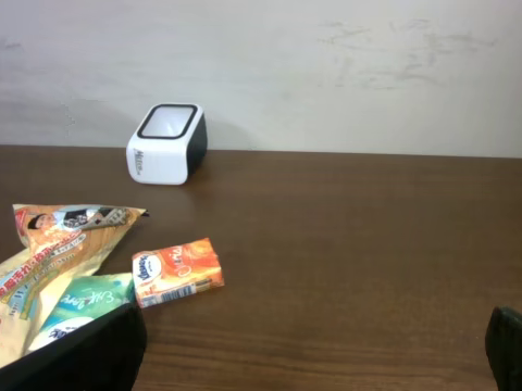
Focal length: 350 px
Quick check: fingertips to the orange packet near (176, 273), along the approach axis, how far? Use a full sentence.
Along the gripper's pointing direction, the orange packet near (176, 273) lies ahead of the fingertips by 18.8 centimeters.
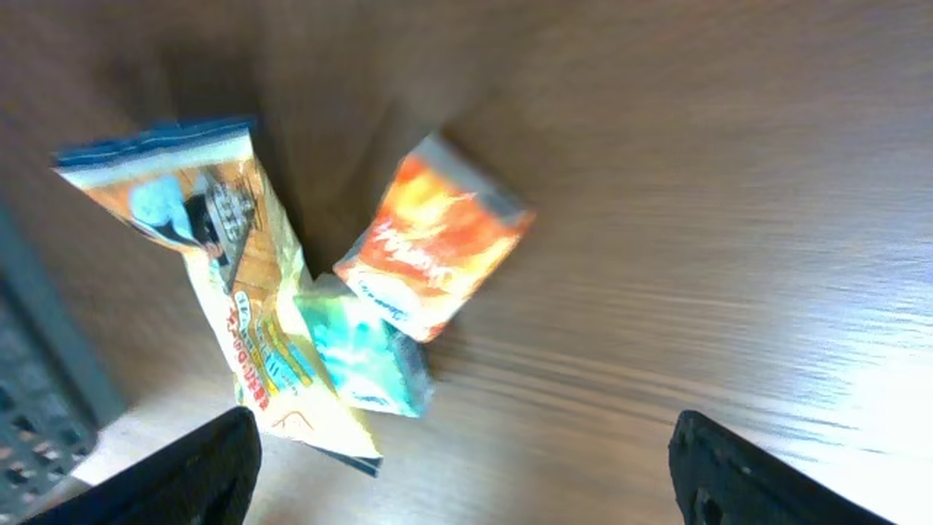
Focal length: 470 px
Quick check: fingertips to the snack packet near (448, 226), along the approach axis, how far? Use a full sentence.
Along the gripper's pointing direction, the snack packet near (448, 226) lies ahead of the fingertips by 9.9 centimeters.
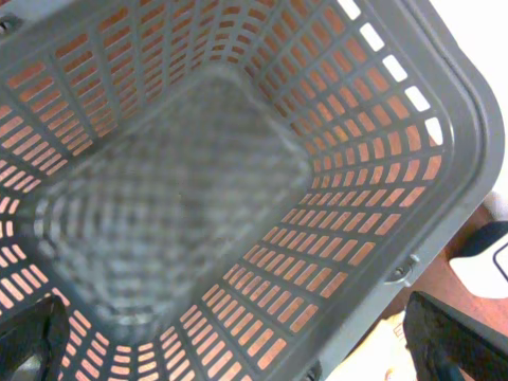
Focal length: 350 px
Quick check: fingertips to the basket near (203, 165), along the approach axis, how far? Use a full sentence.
Along the gripper's pointing direction, the basket near (203, 165) lies ahead of the fingertips by 36.5 centimeters.
